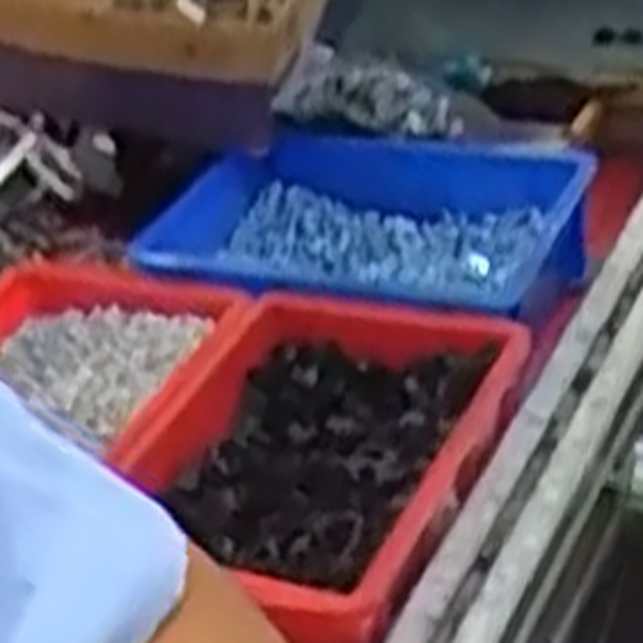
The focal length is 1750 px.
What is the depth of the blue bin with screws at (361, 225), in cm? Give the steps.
Opposite edges: (146, 225), (585, 269)
Physical span ≈ 22.6 cm
Apparent span = √((585 - 146)² + (269 - 225)²) = 441 px
Distance from the camera = focal length · physical span / apparent span = 1750 · 22.6 / 441 = 89.7 cm
